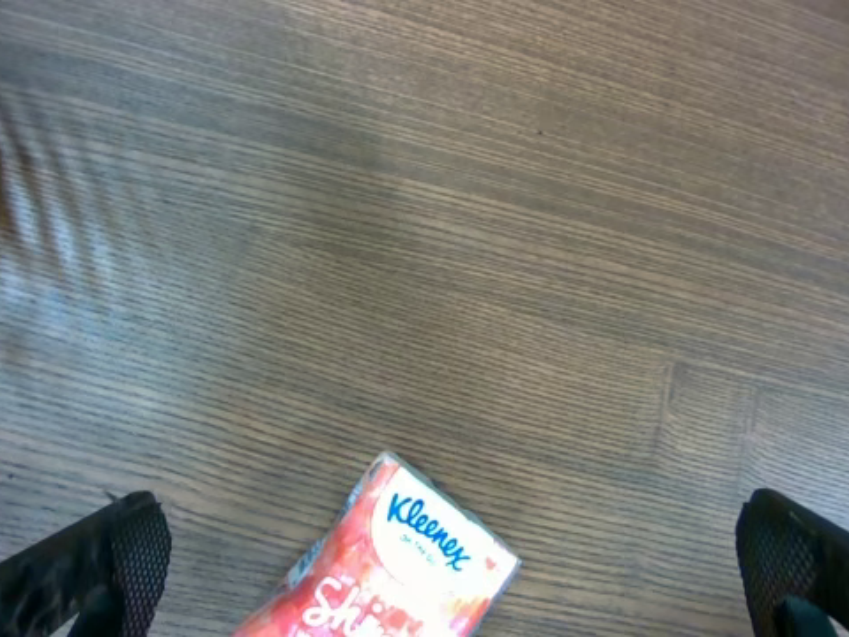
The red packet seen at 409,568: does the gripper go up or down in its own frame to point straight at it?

down

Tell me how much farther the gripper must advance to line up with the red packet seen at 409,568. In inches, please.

1.7

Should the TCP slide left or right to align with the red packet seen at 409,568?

left

